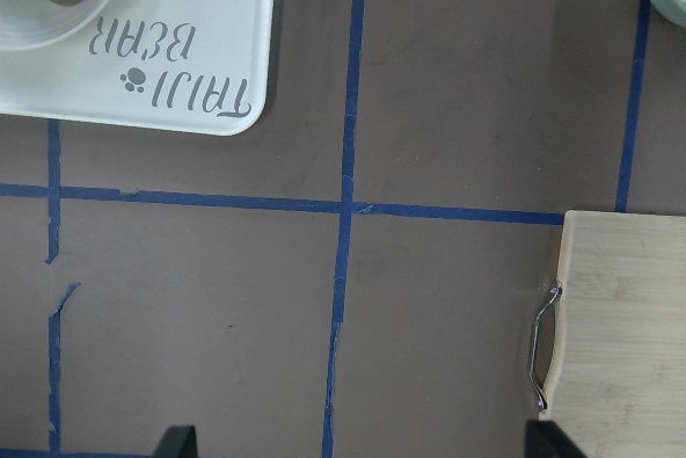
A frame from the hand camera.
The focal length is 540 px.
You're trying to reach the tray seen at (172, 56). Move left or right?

left

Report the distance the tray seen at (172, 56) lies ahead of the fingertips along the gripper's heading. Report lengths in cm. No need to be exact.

29cm

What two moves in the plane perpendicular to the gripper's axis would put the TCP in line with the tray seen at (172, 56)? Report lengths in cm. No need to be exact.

13cm to the left, 18cm up

